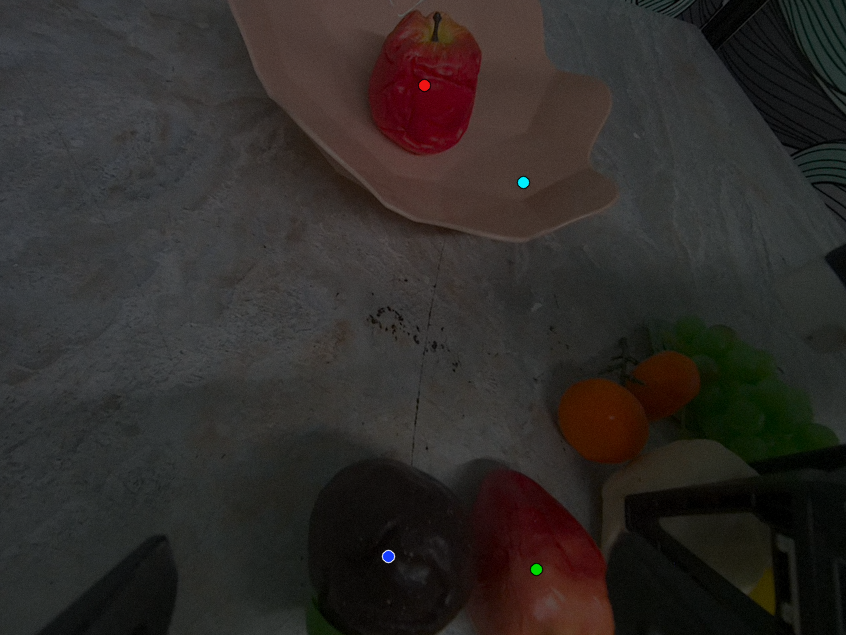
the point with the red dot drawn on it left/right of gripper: right
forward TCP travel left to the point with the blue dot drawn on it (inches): 1.2
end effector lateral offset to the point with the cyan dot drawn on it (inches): 3.6 to the right
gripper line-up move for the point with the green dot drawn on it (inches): 2.2 to the right, 2.8 down
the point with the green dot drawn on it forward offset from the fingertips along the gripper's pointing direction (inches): 1.7
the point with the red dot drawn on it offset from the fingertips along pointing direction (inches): 8.7
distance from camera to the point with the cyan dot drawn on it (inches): 12.0
